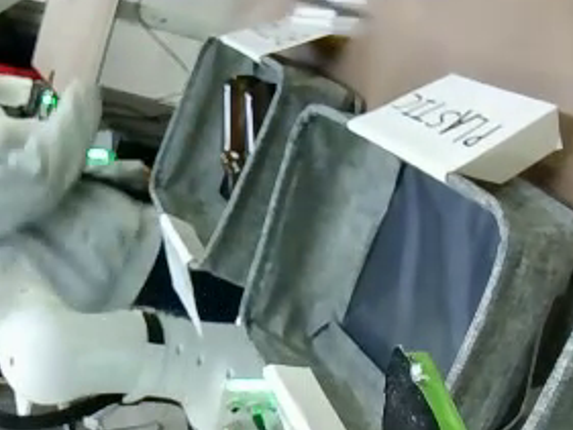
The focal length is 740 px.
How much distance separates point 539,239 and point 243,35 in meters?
0.494

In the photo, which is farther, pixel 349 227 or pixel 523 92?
pixel 349 227

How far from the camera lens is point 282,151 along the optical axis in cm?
69.8

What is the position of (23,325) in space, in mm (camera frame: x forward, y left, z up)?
(842, 311, -133)

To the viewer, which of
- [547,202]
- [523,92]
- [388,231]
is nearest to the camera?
[547,202]

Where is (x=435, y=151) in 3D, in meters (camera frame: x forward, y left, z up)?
(0.472, -0.096, 0.040)

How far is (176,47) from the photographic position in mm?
2266

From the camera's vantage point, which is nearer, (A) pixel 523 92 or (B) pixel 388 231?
(A) pixel 523 92

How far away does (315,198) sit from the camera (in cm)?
66.1

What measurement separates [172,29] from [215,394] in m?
1.510

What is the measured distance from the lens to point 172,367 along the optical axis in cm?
94.9

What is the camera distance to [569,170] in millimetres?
491

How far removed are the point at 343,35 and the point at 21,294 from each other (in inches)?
19.12

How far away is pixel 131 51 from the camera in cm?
232.1

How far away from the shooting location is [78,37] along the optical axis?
208.8 cm

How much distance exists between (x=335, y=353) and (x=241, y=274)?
13.2 cm

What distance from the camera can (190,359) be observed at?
950 millimetres

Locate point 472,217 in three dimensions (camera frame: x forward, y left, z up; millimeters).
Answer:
(549, -140, -2)

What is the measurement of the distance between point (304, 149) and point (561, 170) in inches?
9.02

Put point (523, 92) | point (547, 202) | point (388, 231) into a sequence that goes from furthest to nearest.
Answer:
point (388, 231), point (523, 92), point (547, 202)

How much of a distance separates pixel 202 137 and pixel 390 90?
327 millimetres

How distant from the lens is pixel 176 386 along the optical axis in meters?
0.968
